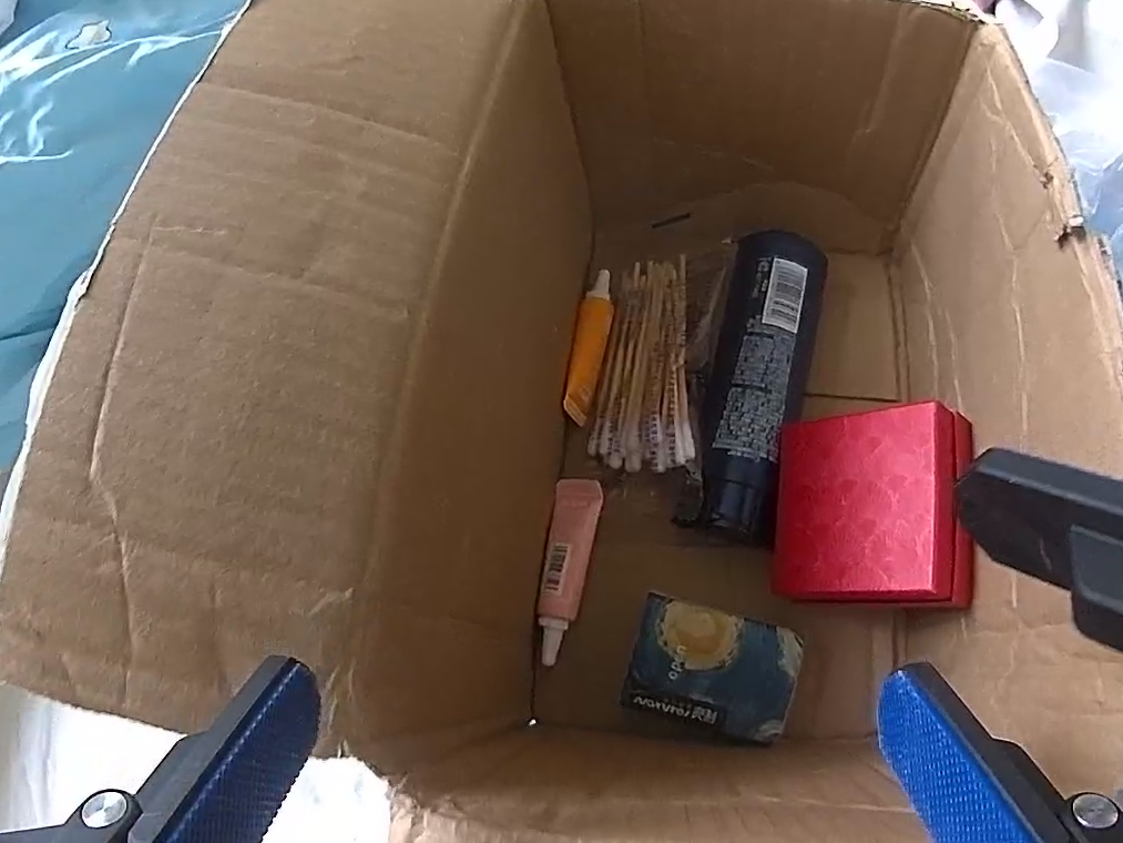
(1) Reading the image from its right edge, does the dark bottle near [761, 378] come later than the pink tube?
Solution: no
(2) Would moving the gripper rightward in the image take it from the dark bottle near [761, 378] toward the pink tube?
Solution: no
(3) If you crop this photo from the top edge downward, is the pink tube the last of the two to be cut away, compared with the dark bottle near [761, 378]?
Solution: yes
